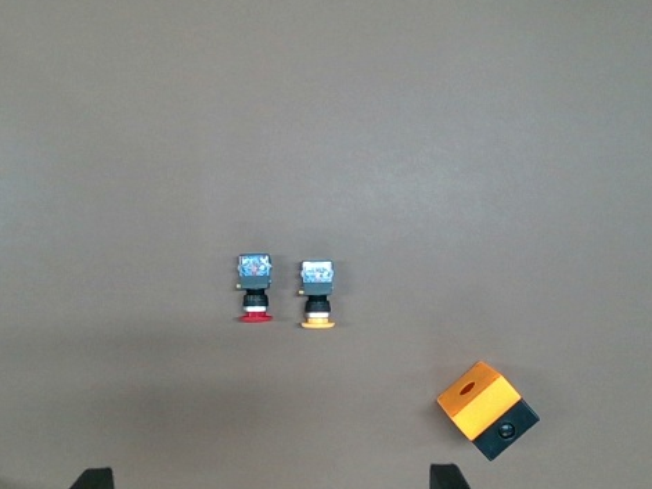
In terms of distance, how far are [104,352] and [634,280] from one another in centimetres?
63.9

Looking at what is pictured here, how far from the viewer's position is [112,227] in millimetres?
627

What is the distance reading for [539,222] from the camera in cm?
64.1

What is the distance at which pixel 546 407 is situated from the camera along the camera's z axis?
64.4cm

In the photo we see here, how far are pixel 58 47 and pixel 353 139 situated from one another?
35.7 cm

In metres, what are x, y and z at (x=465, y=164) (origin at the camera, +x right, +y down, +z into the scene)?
(0.162, -0.093, 0.637)

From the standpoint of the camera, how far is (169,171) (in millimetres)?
628

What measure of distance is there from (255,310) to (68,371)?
24.3 cm

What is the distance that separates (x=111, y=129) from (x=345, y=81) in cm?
27.8

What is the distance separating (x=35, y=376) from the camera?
62.2 cm

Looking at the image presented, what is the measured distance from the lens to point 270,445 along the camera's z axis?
634 mm

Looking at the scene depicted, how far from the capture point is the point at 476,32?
0.635 meters

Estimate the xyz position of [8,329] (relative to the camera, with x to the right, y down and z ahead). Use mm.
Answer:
(-381, 101, 621)

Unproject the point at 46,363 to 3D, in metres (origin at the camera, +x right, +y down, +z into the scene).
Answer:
(-0.337, 0.143, 0.623)

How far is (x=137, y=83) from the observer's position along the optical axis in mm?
625

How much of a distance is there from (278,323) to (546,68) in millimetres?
429

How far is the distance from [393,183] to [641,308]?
13.09 inches

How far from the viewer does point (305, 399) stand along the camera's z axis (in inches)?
25.00
